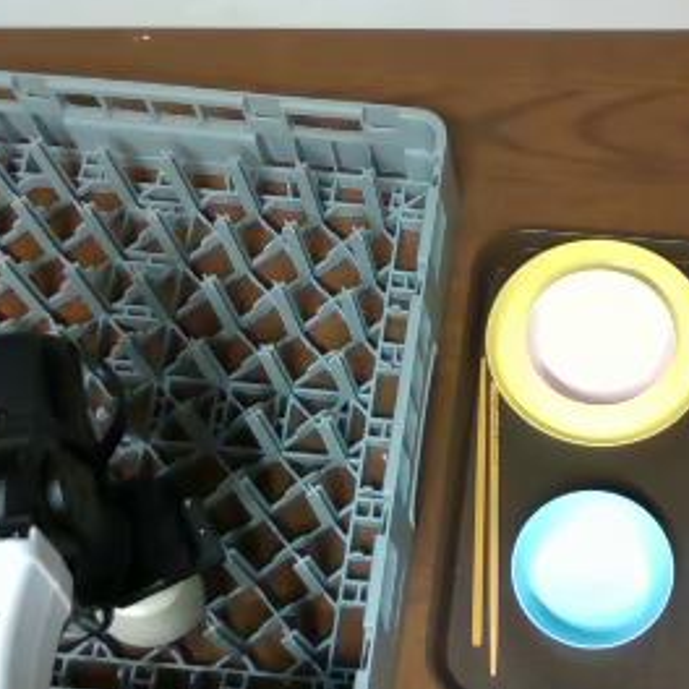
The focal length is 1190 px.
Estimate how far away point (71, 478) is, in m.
0.56
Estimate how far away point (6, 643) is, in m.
0.48
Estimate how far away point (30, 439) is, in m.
0.54
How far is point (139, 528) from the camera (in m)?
0.70
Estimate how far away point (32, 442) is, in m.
0.54
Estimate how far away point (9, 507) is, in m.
0.51
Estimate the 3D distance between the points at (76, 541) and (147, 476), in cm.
15.0
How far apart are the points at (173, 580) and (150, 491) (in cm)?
5.5
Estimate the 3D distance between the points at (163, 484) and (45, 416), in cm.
12.7
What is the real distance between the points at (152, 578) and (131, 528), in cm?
3.5
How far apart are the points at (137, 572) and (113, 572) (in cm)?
3.5
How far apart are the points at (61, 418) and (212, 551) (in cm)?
14.2
